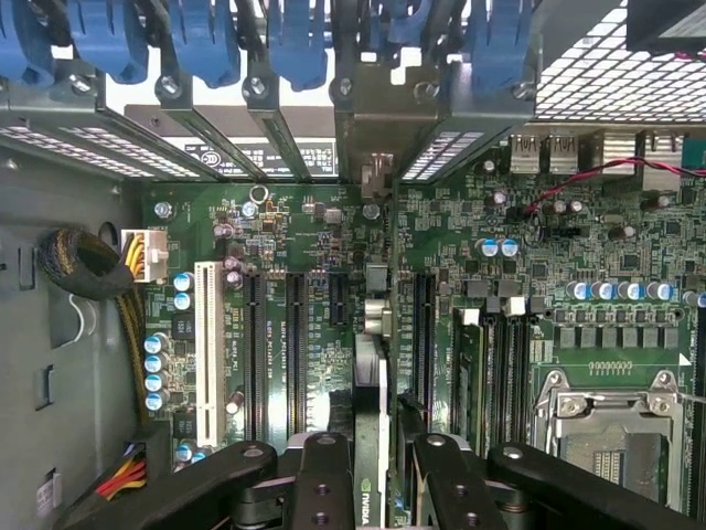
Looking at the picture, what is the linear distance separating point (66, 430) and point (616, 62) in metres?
0.222

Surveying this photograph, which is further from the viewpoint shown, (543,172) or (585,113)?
(543,172)

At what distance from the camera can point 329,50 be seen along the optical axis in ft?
0.316

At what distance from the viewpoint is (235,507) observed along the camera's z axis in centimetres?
9.0

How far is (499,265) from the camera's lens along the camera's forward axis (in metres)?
0.212

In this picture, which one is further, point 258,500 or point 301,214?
point 301,214

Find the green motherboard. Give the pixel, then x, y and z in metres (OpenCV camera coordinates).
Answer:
(619, 254), at (0.132, -0.008, 0.213)

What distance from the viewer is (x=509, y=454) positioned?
10.0 cm

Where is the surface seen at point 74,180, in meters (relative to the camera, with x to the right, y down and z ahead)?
(-0.108, -0.035, 0.167)

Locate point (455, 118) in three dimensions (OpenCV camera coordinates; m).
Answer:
(0.025, -0.037, 0.105)

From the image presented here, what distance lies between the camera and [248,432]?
21.1 centimetres

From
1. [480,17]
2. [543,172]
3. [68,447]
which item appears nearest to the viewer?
[480,17]

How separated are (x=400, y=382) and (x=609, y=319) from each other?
10.8 cm

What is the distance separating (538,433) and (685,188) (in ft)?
0.463

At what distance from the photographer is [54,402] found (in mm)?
158

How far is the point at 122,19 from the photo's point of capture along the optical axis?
0.085 m

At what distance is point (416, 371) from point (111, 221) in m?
0.157

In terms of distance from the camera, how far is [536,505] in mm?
91
